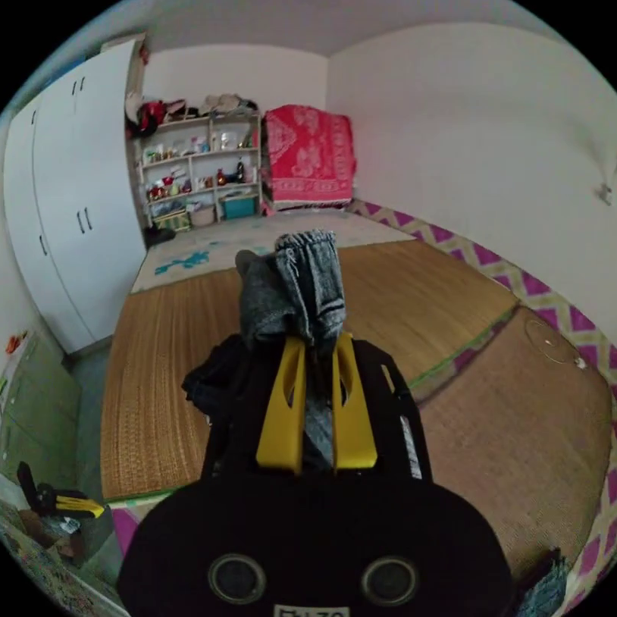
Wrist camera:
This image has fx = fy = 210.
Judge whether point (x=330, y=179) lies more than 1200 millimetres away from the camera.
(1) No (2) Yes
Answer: 2
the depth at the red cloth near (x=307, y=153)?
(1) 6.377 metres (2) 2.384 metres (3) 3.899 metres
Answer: 2
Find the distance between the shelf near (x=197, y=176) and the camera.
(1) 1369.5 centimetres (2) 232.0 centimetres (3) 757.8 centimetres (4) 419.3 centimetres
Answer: 2
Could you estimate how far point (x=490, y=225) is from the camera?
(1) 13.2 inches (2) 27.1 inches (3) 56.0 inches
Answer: 3
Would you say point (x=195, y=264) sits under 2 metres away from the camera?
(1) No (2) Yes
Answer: 2
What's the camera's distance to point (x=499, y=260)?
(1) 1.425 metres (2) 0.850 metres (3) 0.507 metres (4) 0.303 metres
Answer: 1
